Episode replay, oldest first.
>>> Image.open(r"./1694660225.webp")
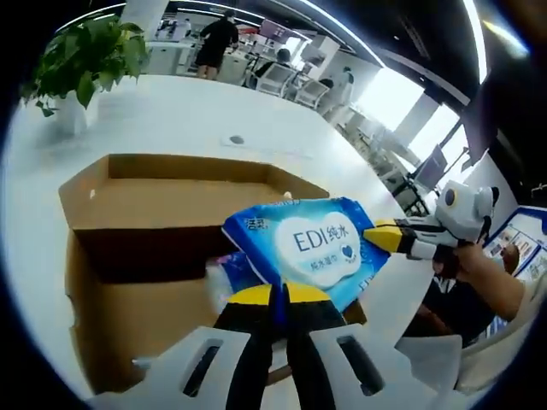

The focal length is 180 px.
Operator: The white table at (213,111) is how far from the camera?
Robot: 49.8 centimetres
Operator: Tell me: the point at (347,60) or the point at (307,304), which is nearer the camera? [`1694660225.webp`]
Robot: the point at (307,304)
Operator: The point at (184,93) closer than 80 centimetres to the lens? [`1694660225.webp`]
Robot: yes
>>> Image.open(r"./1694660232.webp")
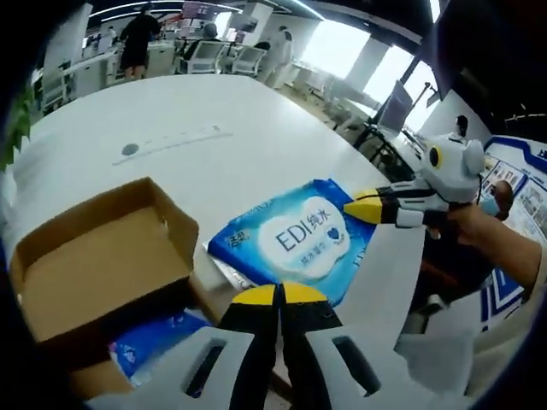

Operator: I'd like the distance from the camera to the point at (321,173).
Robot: 42.7 centimetres
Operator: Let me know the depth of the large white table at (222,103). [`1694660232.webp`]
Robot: 50.3 centimetres
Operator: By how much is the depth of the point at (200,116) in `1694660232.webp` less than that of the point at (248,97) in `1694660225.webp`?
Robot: 31.1 centimetres
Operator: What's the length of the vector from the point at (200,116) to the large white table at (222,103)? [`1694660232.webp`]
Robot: 13.9 centimetres
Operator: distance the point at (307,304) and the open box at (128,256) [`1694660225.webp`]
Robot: 18.5 centimetres
